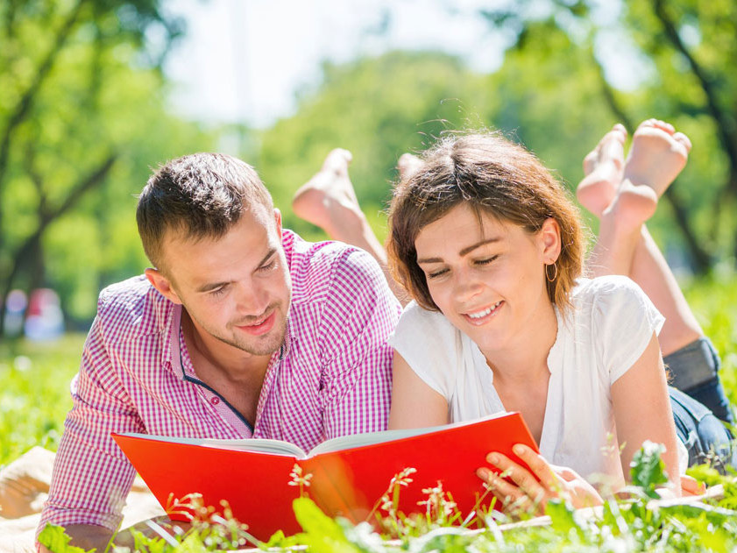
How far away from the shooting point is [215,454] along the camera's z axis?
221 centimetres

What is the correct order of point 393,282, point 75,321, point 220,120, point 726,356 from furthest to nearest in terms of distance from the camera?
point 75,321
point 220,120
point 726,356
point 393,282

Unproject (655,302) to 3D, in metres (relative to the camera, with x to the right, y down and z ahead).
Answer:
(1.09, 0.10, 3.71)

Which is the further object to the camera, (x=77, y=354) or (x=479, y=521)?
(x=77, y=354)

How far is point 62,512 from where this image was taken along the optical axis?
2764 millimetres

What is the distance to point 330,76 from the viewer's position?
153ft

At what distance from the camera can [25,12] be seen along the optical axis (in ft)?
46.6

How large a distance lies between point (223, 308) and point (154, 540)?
0.79 metres

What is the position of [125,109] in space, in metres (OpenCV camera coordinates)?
(-5.35, -3.67, 21.08)

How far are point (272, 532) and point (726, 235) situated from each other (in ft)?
105

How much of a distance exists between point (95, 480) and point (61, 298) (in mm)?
35893

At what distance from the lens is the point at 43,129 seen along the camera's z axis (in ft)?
59.1

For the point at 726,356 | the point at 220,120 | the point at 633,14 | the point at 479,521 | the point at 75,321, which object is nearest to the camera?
the point at 479,521

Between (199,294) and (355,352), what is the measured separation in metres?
0.51

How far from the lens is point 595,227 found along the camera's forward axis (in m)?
8.84

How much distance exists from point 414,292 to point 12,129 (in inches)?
513

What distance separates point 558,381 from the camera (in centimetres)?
280

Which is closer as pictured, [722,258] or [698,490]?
[698,490]

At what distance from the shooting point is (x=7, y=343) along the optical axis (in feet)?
57.3

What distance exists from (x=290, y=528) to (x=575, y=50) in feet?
43.9

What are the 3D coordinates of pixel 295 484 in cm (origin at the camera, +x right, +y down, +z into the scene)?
(-16, 47, 217)

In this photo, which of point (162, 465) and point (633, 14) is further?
point (633, 14)

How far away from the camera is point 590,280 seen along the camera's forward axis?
9.67 feet
